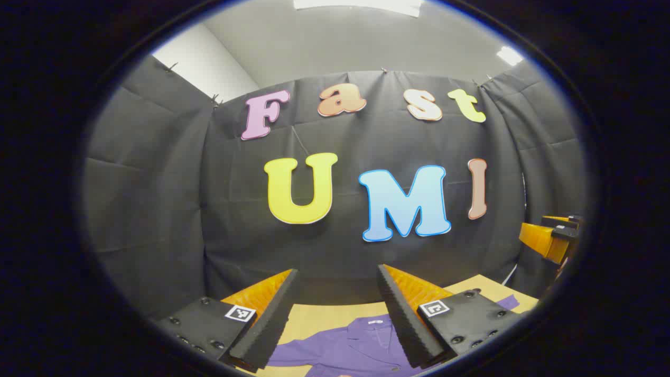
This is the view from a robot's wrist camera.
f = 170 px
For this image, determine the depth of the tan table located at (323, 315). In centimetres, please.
around 55.2 cm
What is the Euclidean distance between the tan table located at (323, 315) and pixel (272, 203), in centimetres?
around 66.0 cm
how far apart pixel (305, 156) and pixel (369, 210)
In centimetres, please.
around 42.6 cm
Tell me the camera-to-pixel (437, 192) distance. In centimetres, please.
around 68.6 cm
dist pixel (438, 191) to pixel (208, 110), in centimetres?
around 174.6 cm
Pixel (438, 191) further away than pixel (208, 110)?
no
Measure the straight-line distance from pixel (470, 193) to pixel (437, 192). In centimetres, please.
around 21.8 cm
